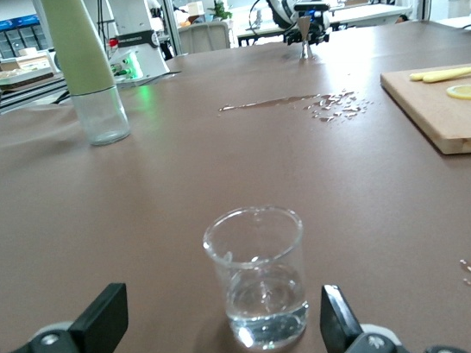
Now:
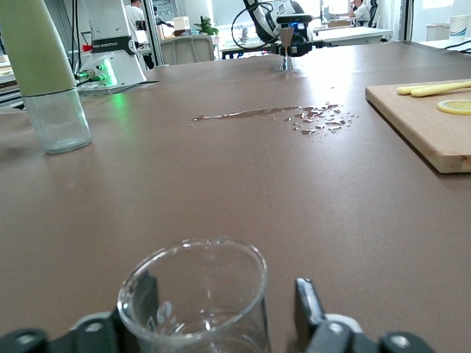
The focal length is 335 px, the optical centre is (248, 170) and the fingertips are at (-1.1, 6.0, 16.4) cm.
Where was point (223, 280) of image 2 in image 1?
[269, 235]
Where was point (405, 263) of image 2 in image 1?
[407, 228]
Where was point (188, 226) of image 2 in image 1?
[227, 205]
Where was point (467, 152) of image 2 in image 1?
[467, 135]
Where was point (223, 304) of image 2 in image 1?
[270, 252]
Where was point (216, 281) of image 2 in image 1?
[263, 236]
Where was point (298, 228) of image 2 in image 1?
[320, 202]
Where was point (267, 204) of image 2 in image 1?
[293, 184]
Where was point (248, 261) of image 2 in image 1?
[287, 222]
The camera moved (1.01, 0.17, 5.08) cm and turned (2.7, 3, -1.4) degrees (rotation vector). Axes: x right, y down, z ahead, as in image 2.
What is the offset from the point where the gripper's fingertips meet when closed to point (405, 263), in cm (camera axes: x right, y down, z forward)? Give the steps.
Match in image 1: (407, 228)
Lens distortion: small
Corrected for the turn = (407, 228) rotated by (-2.7, -3, 1.4) degrees = (386, 246)
Disparity in x = 386 - 405 = -19 px
Pixels from centre = 386 - 248 = 138 px
Depth = (focal length * move right - pixels from centre * move ahead) / disparity = (335 * 1.01 - 138 * 5.08) / (-19) = (338.35 - 701.04) / (-19) = -362.69 / (-19) = 19.1 cm
Right of the camera = (x - centre x) * depth / focal length = (405 - 248) * 19.1 / 335 = 9.0 cm
Down from the camera = (y - centre y) * depth / focal length = (263 - 170) * 19.1 / 335 = 5.3 cm
From the fingertips = (right, down, depth) - fingertips = (9.0, 5.3, 19.1) - (-1.1, 6.0, 16.4) = (10.1, -0.7, 2.7) cm
Between the fingers? no
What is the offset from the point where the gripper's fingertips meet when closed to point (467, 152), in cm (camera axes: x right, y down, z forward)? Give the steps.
Match in image 1: (467, 135)
Lens distortion: small
Corrected for the turn = (467, 135) rotated by (-2.7, -3, 1.4) degrees = (443, 157)
Disparity in x = 443 - 467 = -24 px
Pixels from centre = 443 - 248 = 195 px
Depth = (focal length * move right - pixels from centre * move ahead) / disparity = (335 * 1.01 - 195 * 5.08) / (-24) = (338.35 - 990.6) / (-24) = -652.25 / (-24) = 27.2 cm
Right of the camera = (x - centre x) * depth / focal length = (467 - 248) * 27.2 / 335 = 17.8 cm
Down from the camera = (y - centre y) * depth / focal length = (152 - 170) * 27.2 / 335 = -1.5 cm
From the fingertips = (right, down, depth) - fingertips = (17.8, -1.5, 27.2) - (-1.1, 6.0, 16.4) = (18.9, -7.5, 10.8) cm
Between the fingers? no
